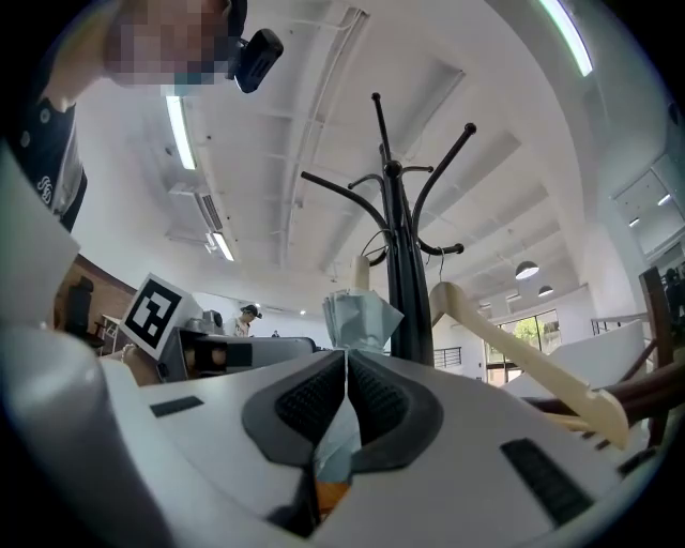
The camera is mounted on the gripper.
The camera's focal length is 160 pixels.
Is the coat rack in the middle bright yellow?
No, the coat rack is black.
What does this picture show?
A gripper with dark jaws is holding something pale and crumpled in front of a coat rack with hangers, in a bright room with people in it.
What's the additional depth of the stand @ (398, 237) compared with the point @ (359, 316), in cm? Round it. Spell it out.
Eight centimetres.
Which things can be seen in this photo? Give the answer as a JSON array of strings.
["coat rack", "clothes hanger", "gripper", "black and white square marker", "people", "ceiling lights", "window"]
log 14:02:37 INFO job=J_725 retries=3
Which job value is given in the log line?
The job value is J_725.
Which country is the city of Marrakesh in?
Marrakesh is in Morocco.
